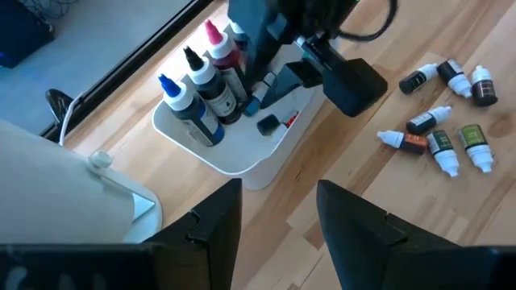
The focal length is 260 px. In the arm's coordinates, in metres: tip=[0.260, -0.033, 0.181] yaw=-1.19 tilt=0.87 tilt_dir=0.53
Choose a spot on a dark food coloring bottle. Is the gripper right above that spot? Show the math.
Dark food coloring bottle: at (472, 136)
Where the gripper would land: (300, 251)
Gap right in the picture ≈ 0.183 m
Gap up in the picture ≈ 0.103 m
Picture right, in the arm's axes = (cos(yaw), sin(yaw)) = (cos(-1.19), sin(-1.19)) = (0.372, -0.928)
Picture up, in the arm's axes = (-sin(yaw), cos(yaw)) = (0.928, 0.372)
Move = gap right × picture right + gap up × picture up = 0.183 × (0.372, -0.928) + 0.103 × (0.928, 0.372) = (0.164, -0.132) m
Target = tip + move = (0.260, -0.033) + (0.164, -0.132) = (0.424, -0.165) m
Length of the move = √(0.164² + (-0.132)²) = 0.211 m
Lined up (within 0.02 m)? 0.211 ≥ 0.02, so no
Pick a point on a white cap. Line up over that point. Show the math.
White cap: at (391, 137)
Where the gripper would land: (300, 251)
Gap right in the picture ≈ 0.109 m
Gap up in the picture ≈ 0.114 m
Picture right, in the arm's axes = (cos(yaw), sin(yaw)) = (cos(-1.19), sin(-1.19)) = (0.372, -0.928)
Picture up, in the arm's axes = (-sin(yaw), cos(yaw)) = (0.928, 0.372)
Move = gap right × picture right + gap up × picture up = 0.109 × (0.372, -0.928) + 0.114 × (0.928, 0.372) = (0.146, -0.059) m
Target = tip + move = (0.260, -0.033) + (0.146, -0.059) = (0.406, -0.092) m
Length of the move = √(0.146² + (-0.059)²) = 0.157 m
Lined up before the move (within 0.02 m)? 0.157 ≥ 0.02, so no
